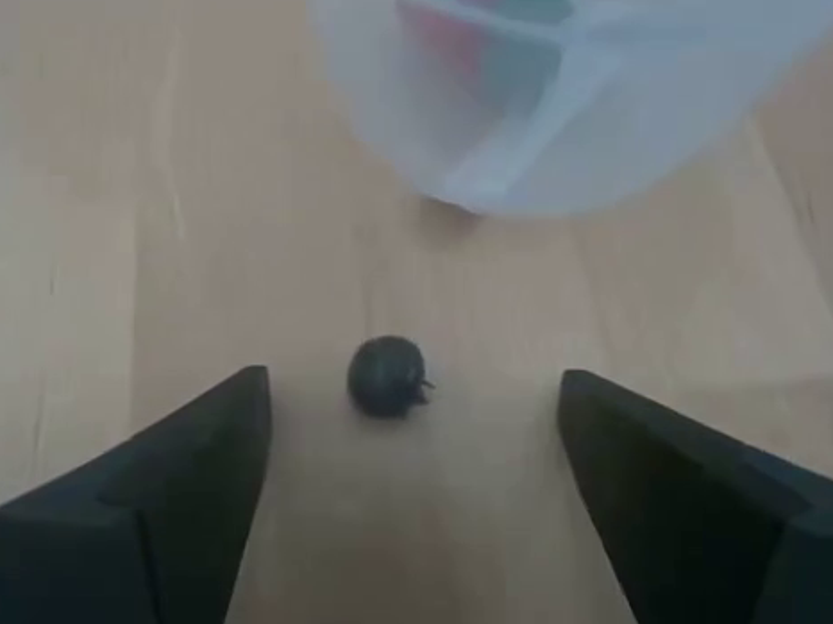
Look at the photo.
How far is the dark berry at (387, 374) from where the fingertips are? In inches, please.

roughly 0.4 in

